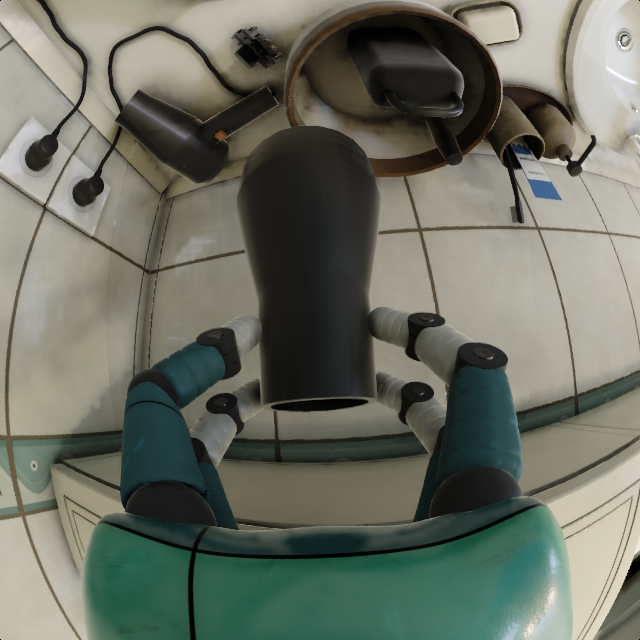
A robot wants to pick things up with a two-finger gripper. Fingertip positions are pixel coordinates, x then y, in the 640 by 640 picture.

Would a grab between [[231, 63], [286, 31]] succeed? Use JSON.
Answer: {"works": true}

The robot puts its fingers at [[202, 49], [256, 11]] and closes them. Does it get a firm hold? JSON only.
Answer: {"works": false, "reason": "slips"}

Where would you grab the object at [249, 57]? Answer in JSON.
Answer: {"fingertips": [[235, 61], [281, 33]]}

